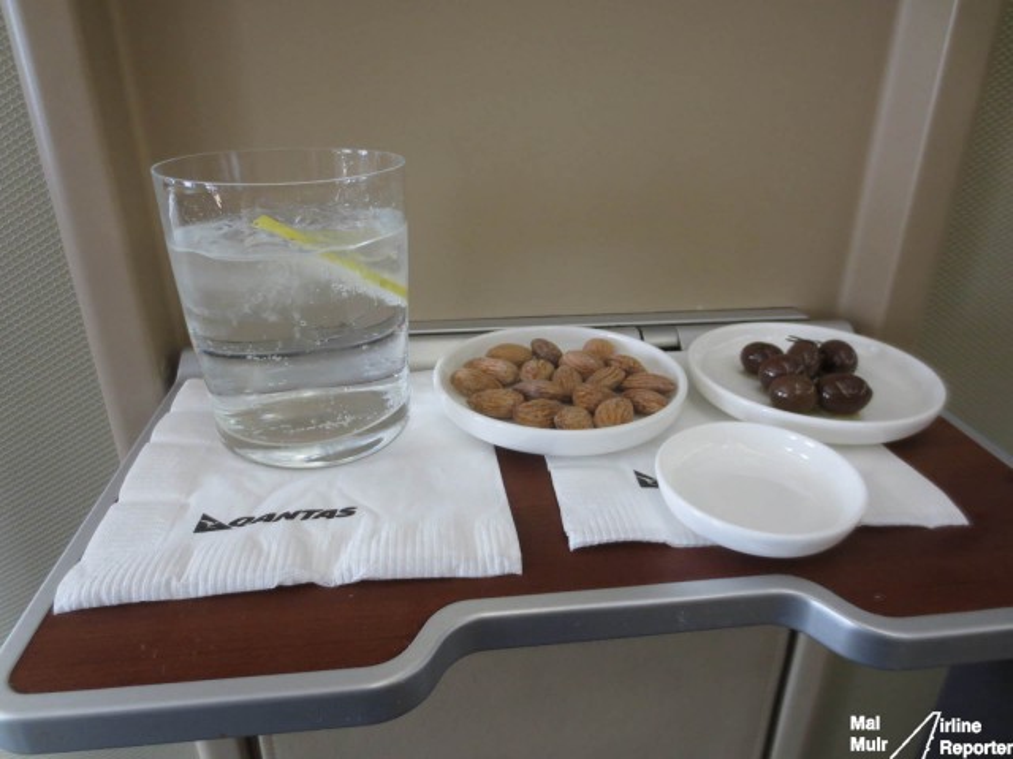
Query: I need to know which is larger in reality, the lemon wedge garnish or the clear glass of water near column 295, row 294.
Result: the clear glass of water
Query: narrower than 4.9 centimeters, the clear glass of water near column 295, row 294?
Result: no
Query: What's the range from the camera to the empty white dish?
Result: about 30.0 centimeters
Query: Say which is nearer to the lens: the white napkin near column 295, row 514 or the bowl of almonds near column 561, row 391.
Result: the white napkin
